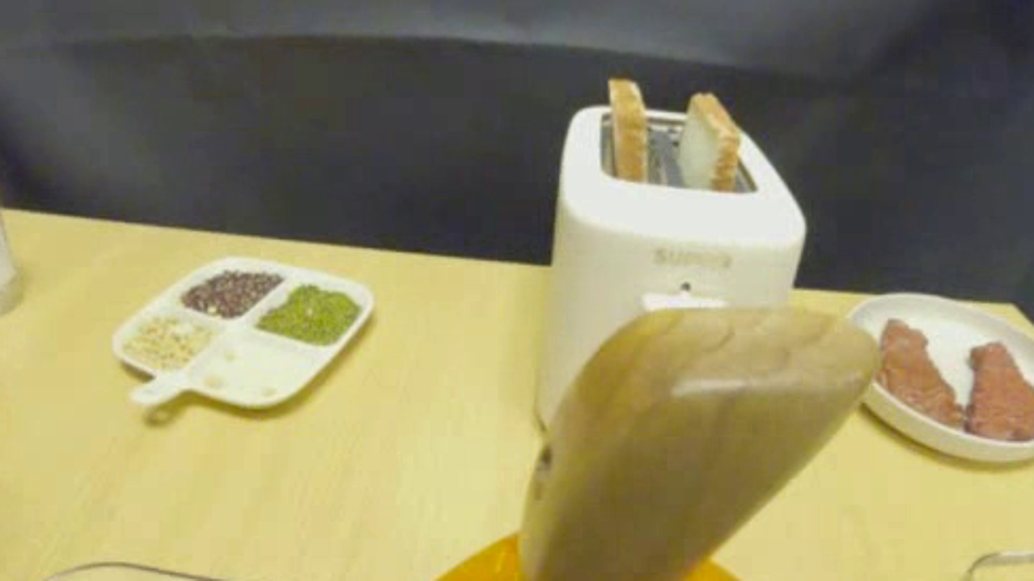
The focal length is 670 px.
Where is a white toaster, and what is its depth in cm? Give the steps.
Pixel: (664, 247)
Endpoints: (552, 262), (790, 286)
Apparent span = √((790 - 552)² + (286 - 262)²) = 239 px
Physical span ≈ 11.4 cm
Distance = focal length · physical span / apparent span = 670 · 11.4 / 239 = 32.0 cm
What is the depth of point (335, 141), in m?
0.597
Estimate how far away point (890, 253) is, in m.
0.657
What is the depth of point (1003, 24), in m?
0.549
